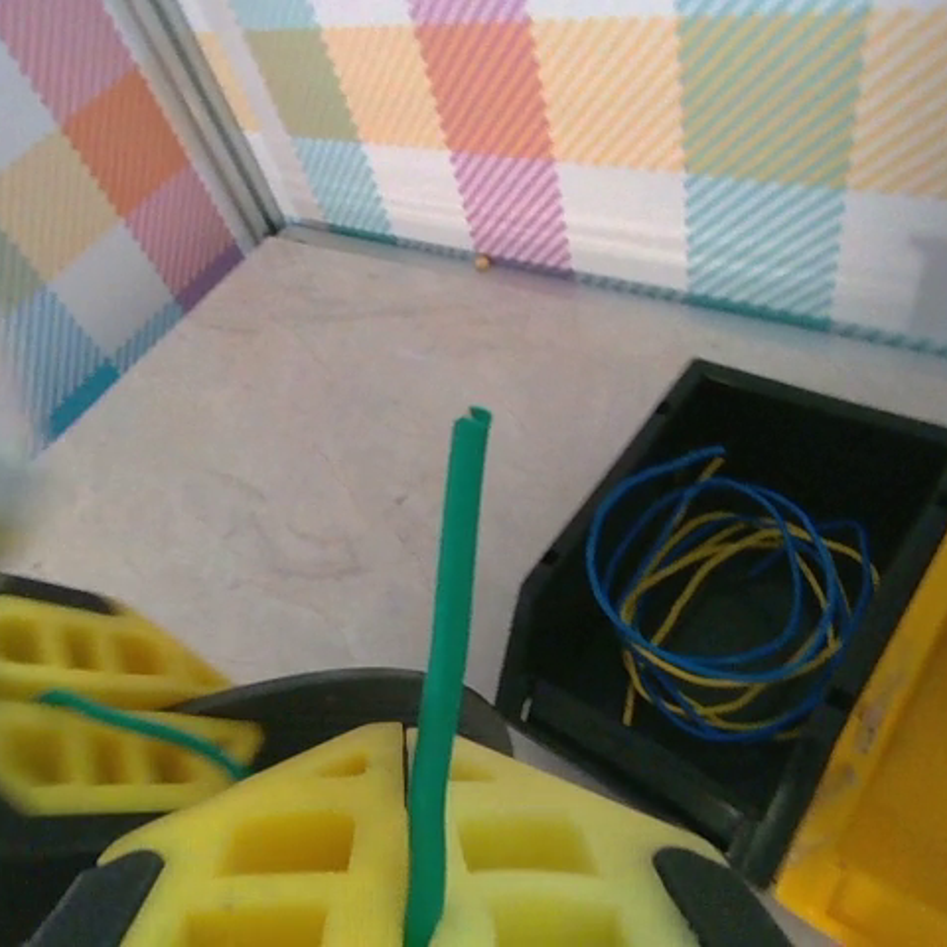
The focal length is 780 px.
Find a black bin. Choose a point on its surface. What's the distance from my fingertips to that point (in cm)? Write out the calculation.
Where the fingertips would meet: pixel (407, 768), depth ~ 9.3 cm
Black bin: pixel (884, 472), depth ~ 31.5 cm
Ahead = object depth - fingertip depth = 31.5 - 9.3 = 22.2 cm
Right of the fingertips ~ 19.9 cm
Down from the fingertips ~ -3.7 cm
Distance = sqrt(ahead**2 + right**2 + down**2) = sqrt(22.2**2 + 19.9**2 + (-3.7)**2) = 30.0 cm
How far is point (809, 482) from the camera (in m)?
0.346
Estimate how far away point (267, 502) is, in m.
0.502
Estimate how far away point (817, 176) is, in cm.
40.0
